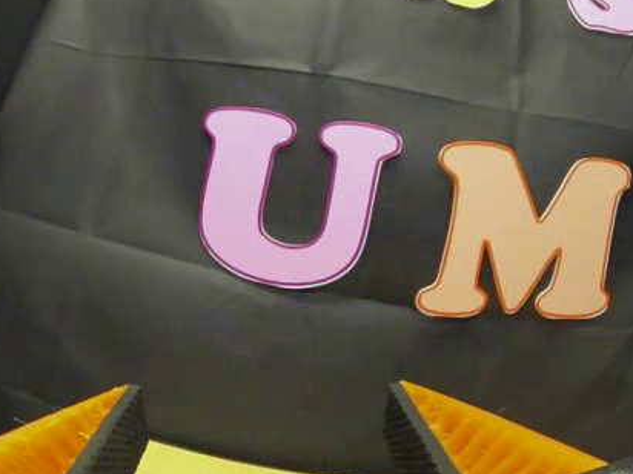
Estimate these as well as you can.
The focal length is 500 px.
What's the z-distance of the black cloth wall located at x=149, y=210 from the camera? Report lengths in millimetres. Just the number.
711
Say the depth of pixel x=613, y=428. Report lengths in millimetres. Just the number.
649
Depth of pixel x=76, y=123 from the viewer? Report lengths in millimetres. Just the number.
731
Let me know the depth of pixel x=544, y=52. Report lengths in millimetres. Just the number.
702
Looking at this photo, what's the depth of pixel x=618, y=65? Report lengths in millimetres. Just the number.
689
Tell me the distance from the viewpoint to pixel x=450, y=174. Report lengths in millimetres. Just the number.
696
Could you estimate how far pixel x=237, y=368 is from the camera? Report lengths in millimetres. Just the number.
695
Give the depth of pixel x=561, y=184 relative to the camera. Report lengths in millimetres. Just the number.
687
